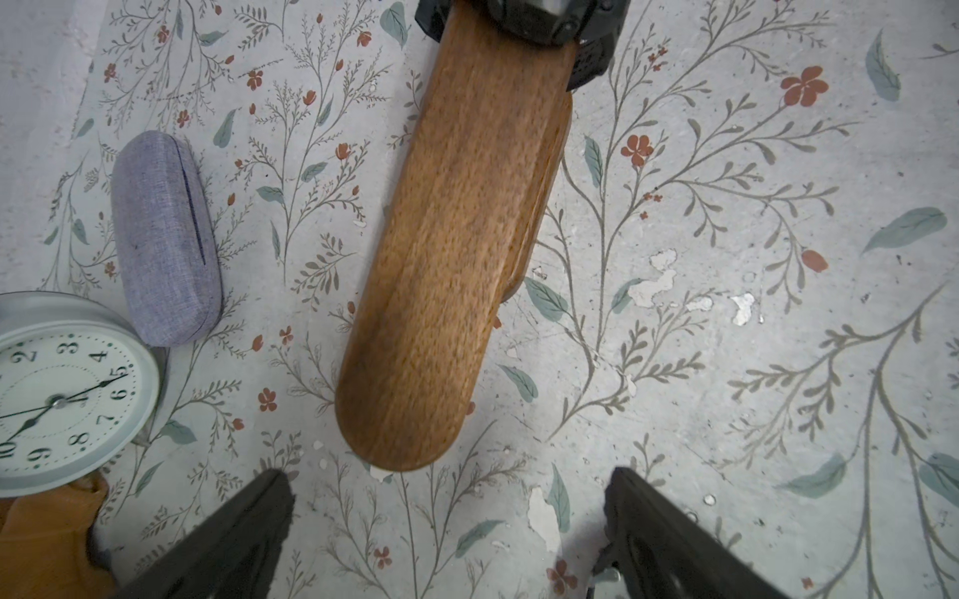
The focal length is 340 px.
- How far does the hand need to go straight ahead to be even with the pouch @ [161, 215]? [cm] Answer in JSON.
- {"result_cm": 16.3}
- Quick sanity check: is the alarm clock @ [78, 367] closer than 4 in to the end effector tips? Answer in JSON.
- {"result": false}
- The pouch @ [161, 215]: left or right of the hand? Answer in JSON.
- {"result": "left"}
